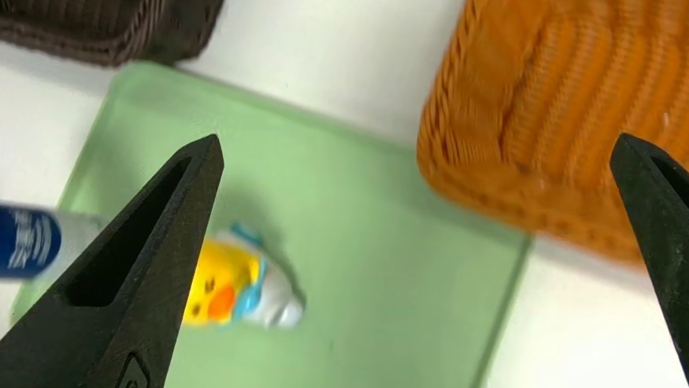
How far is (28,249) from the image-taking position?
311 millimetres

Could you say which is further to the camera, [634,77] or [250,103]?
[250,103]

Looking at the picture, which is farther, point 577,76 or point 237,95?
point 237,95

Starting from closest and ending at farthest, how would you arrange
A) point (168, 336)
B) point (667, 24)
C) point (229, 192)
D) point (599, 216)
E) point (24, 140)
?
point (168, 336), point (599, 216), point (667, 24), point (229, 192), point (24, 140)

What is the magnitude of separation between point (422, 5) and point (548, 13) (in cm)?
10.0

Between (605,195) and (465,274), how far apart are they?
0.108m

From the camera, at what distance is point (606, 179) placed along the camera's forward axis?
33.5 centimetres

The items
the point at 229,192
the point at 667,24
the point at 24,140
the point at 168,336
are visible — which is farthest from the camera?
the point at 24,140

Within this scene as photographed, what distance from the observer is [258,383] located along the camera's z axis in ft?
1.278

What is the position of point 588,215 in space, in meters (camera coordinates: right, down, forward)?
(0.142, 0.013, 0.290)

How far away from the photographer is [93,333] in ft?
0.233

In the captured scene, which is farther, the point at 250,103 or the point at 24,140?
the point at 24,140

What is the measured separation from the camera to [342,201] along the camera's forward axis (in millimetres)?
394

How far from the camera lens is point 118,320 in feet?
0.240

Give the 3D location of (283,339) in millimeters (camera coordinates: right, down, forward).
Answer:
(-46, 109, 390)

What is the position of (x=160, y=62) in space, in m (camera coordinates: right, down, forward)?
(-0.157, -0.112, 0.439)

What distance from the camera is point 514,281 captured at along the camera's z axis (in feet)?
1.144

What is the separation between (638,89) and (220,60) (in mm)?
334

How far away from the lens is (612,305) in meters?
0.331

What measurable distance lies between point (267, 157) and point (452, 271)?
173 mm

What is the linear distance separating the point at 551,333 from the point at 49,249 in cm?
32.5

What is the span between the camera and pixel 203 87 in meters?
0.447

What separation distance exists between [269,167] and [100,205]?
162mm
